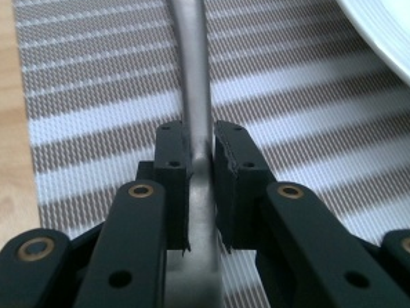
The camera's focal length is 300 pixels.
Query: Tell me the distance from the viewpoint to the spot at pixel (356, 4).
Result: 4.4in
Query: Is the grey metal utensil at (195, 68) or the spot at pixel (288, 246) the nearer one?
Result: The spot at pixel (288, 246)
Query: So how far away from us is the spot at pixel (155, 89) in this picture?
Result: 4.9in
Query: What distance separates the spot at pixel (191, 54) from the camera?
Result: 4.7in
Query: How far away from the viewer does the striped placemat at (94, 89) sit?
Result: 4.7in
